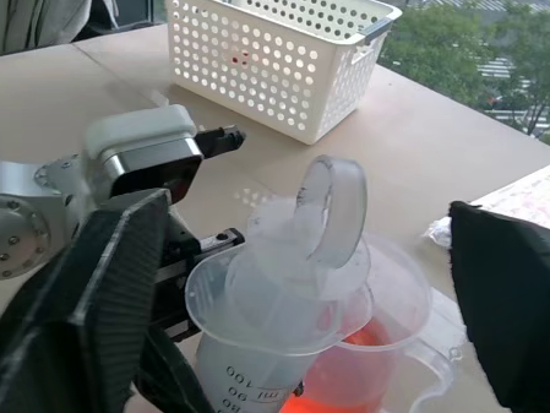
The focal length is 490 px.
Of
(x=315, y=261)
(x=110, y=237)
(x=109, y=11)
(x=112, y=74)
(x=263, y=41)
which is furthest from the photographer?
(x=109, y=11)

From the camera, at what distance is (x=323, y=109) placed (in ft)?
1.67

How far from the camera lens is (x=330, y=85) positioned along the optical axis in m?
0.49

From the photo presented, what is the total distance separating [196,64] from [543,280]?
0.54 m

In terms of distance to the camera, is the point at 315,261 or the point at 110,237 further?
the point at 315,261

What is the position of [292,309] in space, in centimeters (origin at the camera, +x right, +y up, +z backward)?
(0.5, -3.1, -14.7)

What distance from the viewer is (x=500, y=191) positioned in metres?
0.53

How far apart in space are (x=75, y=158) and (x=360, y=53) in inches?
14.54

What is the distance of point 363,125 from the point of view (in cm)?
59.7

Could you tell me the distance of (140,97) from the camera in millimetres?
580

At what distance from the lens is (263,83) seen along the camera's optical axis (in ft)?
1.74

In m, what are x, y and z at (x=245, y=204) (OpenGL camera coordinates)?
(-0.028, 0.002, -0.459)

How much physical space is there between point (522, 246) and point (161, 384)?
133mm

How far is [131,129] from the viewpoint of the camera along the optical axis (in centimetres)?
19.2

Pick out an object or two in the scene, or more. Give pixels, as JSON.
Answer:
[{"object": "syringe", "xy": [295, 261]}]

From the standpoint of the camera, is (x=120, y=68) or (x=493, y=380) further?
(x=120, y=68)

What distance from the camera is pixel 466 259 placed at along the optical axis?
3.77 inches

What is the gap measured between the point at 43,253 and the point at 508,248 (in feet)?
0.77
